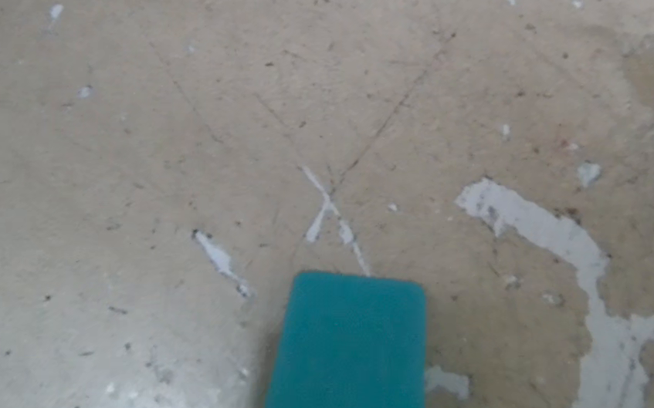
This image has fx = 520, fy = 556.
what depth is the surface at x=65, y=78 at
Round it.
5 in.
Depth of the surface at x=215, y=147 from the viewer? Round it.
5 in.
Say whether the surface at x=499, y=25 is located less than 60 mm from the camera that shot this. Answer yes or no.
No.
